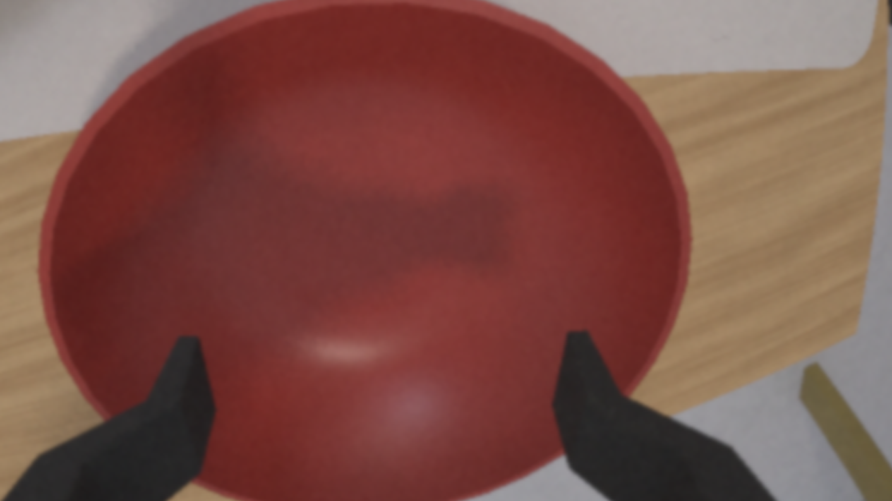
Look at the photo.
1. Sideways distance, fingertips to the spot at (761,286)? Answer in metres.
0.145 metres to the right
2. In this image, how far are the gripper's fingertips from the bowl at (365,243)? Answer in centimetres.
7.1 centimetres
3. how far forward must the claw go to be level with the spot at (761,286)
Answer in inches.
3.4 inches
